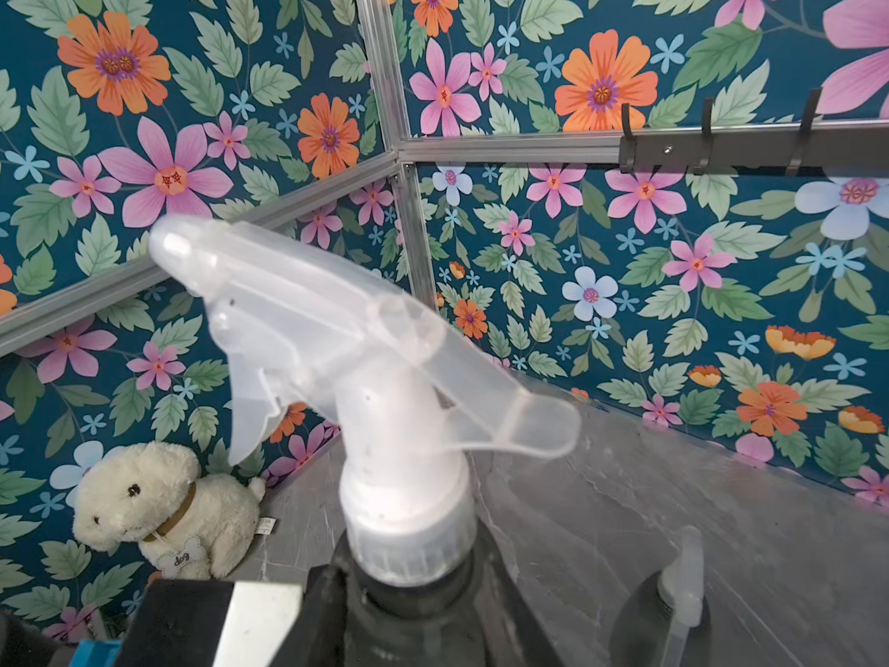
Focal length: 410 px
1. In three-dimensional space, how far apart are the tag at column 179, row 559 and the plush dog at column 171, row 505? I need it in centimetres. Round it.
7 centimetres.
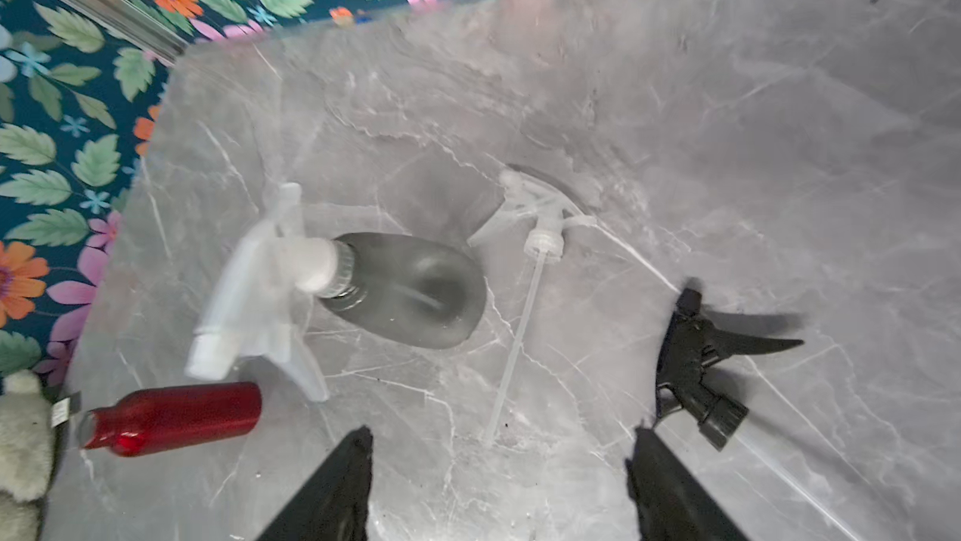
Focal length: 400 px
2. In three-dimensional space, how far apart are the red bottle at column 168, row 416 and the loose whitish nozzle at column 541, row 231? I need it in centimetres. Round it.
34 centimetres.
